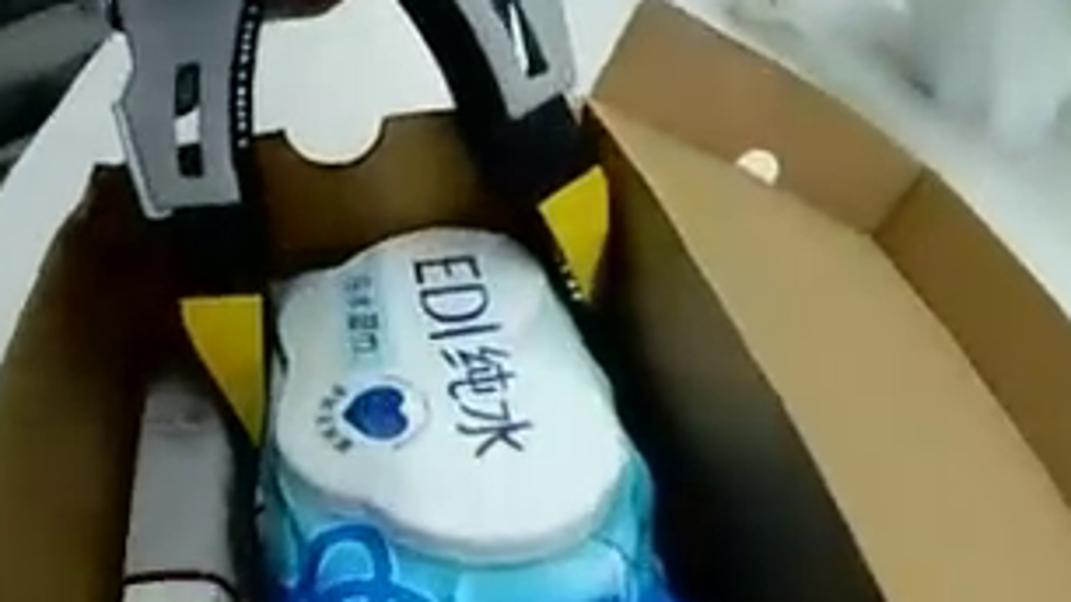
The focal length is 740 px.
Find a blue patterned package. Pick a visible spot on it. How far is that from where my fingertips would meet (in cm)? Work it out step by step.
Where the fingertips would meet: at (543, 586), depth ~ 12.8 cm
Blue patterned package: at (456, 491), depth ~ 14.2 cm
Forward = object depth - fingertip depth = 14.2 - 12.8 = 1.4 cm
Right of the fingertips ~ -1.6 cm
Down from the fingertips ~ -1.5 cm
Total distance = sqrt(forward**2 + right**2 + down**2) = sqrt(1.4**2 + (-1.6)**2 + (-1.5)**2) = 2.6 cm
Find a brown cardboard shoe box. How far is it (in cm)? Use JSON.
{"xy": [915, 470], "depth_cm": 13.5}
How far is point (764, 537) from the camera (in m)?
0.128
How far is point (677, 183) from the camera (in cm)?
19.1
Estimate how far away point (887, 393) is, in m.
0.159
